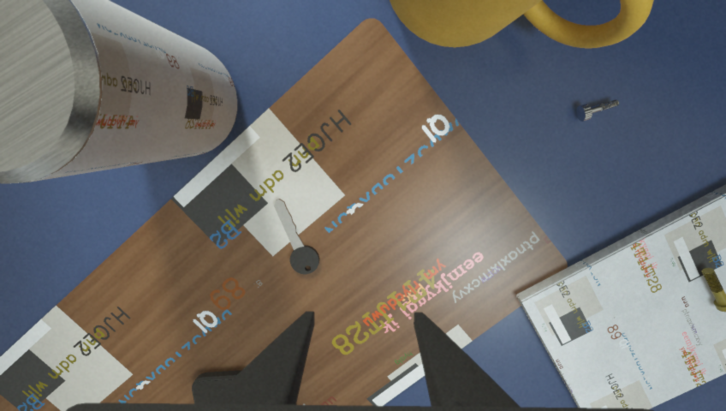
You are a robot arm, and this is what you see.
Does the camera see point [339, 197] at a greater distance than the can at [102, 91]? Yes
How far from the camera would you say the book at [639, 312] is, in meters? 0.234
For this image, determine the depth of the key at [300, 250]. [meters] 0.232
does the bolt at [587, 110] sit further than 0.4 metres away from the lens No
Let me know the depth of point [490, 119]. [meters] 0.219
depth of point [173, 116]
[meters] 0.146
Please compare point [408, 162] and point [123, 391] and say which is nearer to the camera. point [408, 162]
